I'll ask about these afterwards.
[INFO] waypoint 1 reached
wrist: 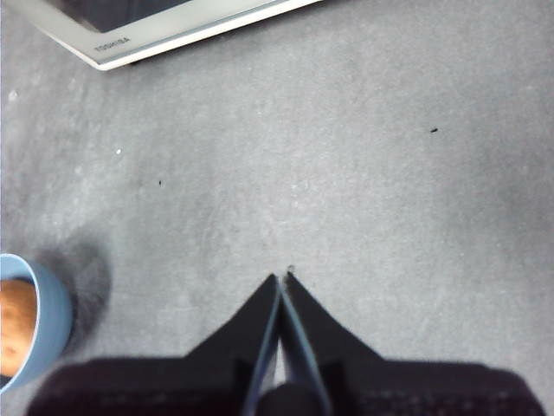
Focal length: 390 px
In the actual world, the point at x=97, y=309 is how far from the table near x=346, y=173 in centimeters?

25.6 cm.

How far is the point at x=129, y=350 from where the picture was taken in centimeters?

33.3 cm.

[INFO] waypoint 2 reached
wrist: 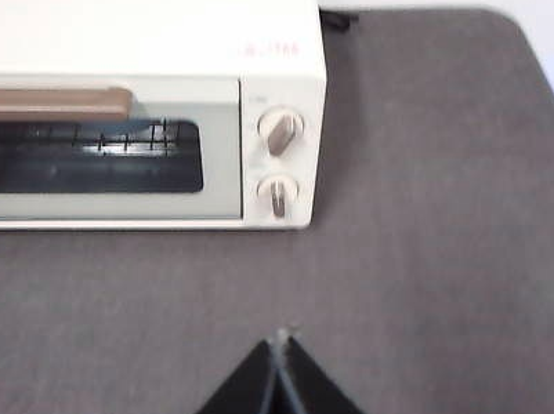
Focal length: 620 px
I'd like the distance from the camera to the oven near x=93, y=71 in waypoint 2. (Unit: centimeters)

44.7 cm.

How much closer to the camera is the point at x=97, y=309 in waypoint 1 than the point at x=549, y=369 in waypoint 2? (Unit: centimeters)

17.6 cm.

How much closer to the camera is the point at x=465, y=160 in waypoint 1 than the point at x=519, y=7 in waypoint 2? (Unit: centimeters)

61.5 cm.

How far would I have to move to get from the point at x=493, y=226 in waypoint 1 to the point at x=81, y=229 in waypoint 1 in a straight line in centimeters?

36.5 cm.

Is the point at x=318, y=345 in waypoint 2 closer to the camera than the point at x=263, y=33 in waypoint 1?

No.

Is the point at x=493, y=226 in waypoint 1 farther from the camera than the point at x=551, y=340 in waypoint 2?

No.

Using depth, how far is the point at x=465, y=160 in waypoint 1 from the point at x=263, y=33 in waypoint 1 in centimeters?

22.0 cm.

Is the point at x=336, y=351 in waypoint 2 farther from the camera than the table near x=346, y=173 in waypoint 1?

Yes.

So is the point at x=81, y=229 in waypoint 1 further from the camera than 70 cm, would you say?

No.

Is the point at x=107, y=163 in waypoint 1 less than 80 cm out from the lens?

Yes.

